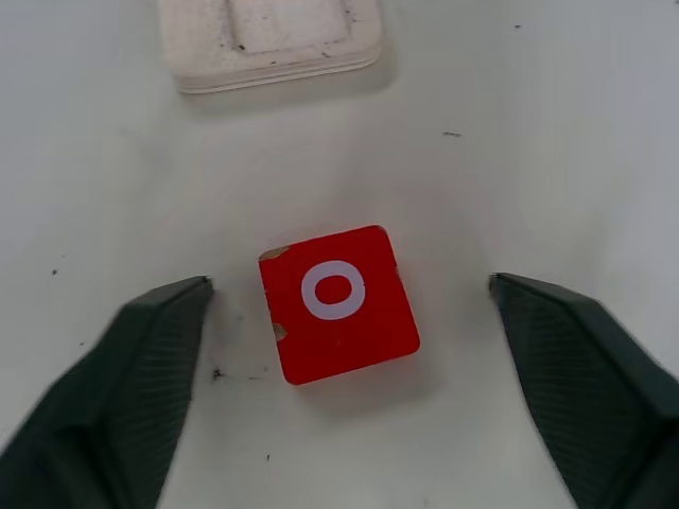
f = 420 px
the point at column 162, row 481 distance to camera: 7 centimeters
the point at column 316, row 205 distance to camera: 12 centimeters
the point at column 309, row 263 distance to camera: 10 centimeters
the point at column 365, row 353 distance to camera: 10 centimeters
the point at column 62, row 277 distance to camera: 12 centimeters
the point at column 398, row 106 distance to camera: 13 centimeters
